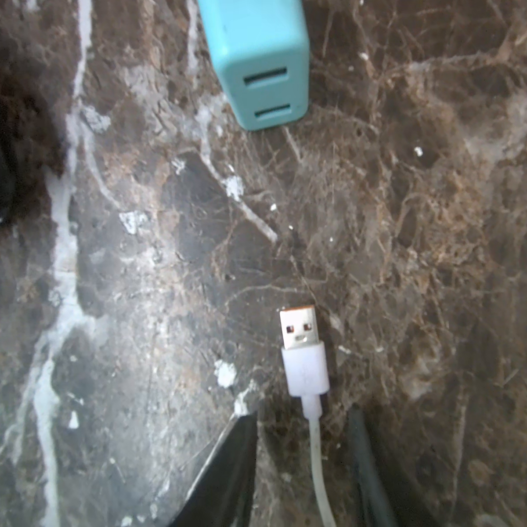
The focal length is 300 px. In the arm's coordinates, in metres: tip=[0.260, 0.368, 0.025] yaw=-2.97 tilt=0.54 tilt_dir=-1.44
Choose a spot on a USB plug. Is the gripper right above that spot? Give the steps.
USB plug: pixel (302, 348)
Spot straight below the gripper: (304, 419)
Gap right in the picture ≈ -0.001 m
Gap up in the picture ≈ 0.024 m
Picture right, in the arm's axes = (cos(yaw), sin(yaw)) = (cos(-2.97), sin(-2.97)) = (-0.985, -0.171)
Picture up, in the arm's axes = (-sin(yaw), cos(yaw)) = (0.171, -0.985)
Move = gap right · picture right + gap up · picture up = -0.001 · (-0.985, -0.171) + 0.024 · (0.171, -0.985) = (0.005, -0.023) m
Target = tip + move = (0.260, 0.368) + (0.005, -0.023) = (0.265, 0.345) m
Length of the move = √(0.005² + (-0.023)²) = 0.024 m
Lined up (within 0.02 m)? 0.024 ≥ 0.02, so no
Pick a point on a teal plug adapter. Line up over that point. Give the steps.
Teal plug adapter: pixel (260, 60)
Spot straight below the gripper: (304, 419)
Gap right in the picture ≈ -0.013 m
Gap up in the picture ≈ 0.098 m
Picture right, in the arm's axes = (cos(yaw), sin(yaw)) = (cos(-2.97), sin(-2.97)) = (-0.985, -0.171)
Picture up, in the arm's axes = (-sin(yaw), cos(yaw)) = (0.171, -0.985)
Move = gap right · picture right + gap up · picture up = -0.013 · (-0.985, -0.171) + 0.098 · (0.171, -0.985) = (0.030, -0.094) m
Target = tip + move = (0.260, 0.368) + (0.030, -0.094) = (0.290, 0.274) m
Length of the move = √(0.030² + (-0.094)²) = 0.099 m
Lined up before the move (within 0.02 m)? 0.099 ≥ 0.02, so no
